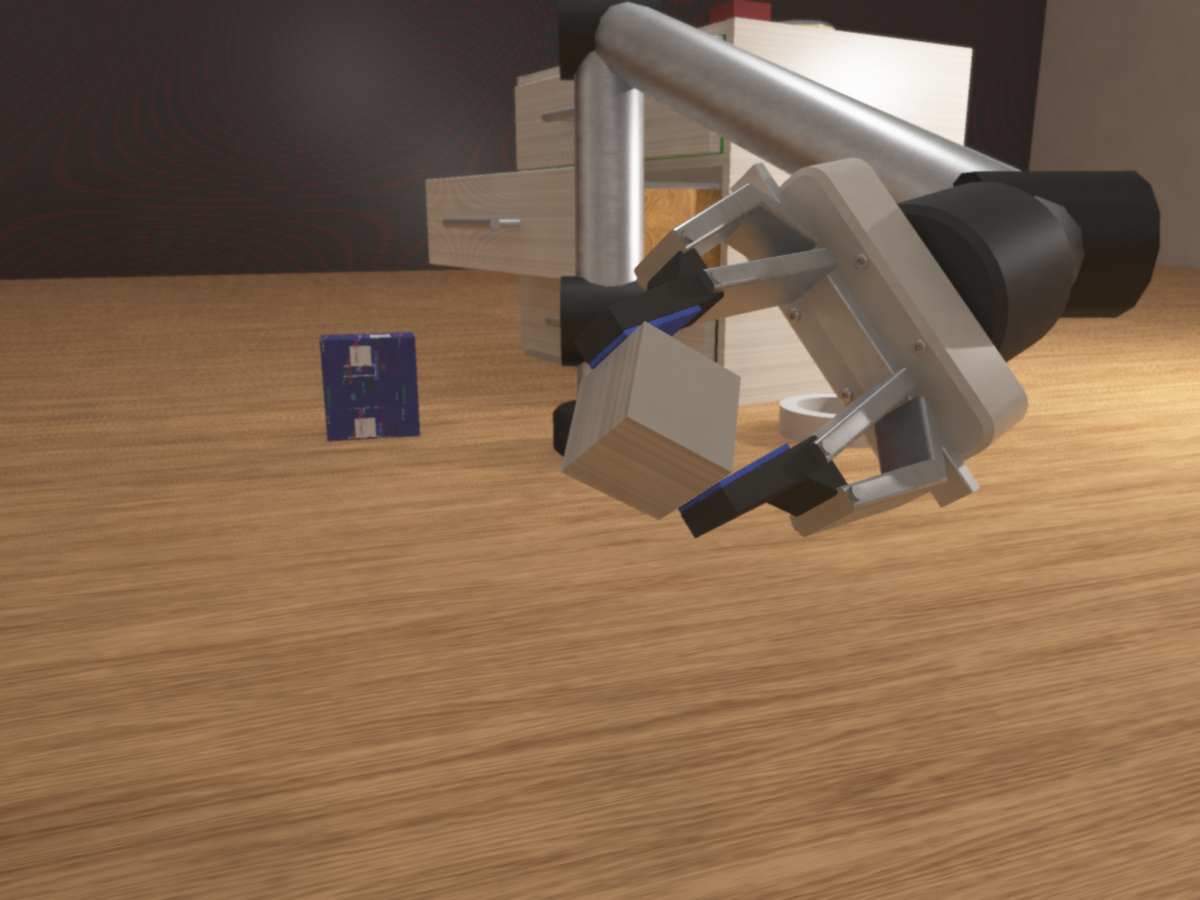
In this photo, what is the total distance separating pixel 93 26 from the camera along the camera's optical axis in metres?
2.599

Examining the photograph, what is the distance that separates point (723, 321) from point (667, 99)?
0.277m

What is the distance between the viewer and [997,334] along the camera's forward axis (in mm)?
321

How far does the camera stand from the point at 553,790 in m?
0.300

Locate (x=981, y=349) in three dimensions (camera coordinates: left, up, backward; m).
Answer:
(-0.129, 0.034, -0.313)

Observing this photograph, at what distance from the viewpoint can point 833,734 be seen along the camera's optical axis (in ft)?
1.086

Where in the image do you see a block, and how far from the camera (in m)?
(653,424), 0.220 m

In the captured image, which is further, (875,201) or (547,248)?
(547,248)

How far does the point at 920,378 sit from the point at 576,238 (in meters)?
0.431

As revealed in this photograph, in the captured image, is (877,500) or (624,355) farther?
(877,500)

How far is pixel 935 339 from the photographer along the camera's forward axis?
0.300 m

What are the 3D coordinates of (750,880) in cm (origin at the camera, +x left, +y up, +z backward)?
(-4.2, -12.1, -25.9)

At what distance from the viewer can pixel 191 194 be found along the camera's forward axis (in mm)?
2777

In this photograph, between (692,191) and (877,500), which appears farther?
(692,191)

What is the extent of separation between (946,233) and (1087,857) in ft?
0.661

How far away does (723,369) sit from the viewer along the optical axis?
24.4cm

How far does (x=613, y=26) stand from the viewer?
25.79 inches

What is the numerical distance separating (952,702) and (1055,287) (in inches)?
6.40
